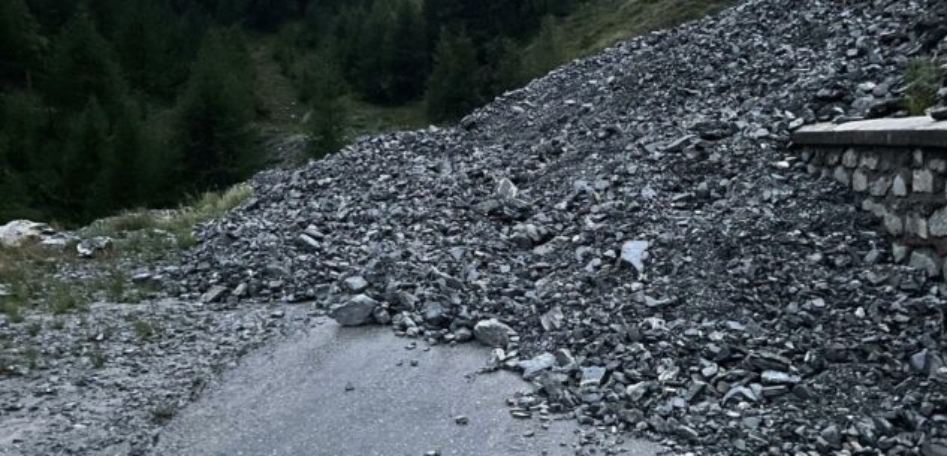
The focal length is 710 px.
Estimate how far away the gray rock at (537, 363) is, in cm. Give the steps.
Edges: (522, 370), (556, 358)
Real size ≈ 33.4 cm
Size in the image = √((556 − 522)² + (370 − 358)²) = 36 px
Distance = focal length × real size ÷ size in the image = 710 × 33.4 ÷ 36 = 658.7 cm
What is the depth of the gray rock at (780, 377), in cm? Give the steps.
Edges: (759, 374), (799, 381)
Real size ≈ 31.3 cm
Size in the image = √((799 − 759)² + (381 − 374)²) = 41 px
Distance = focal length × real size ÷ size in the image = 710 × 31.3 ÷ 41 = 542.0 cm
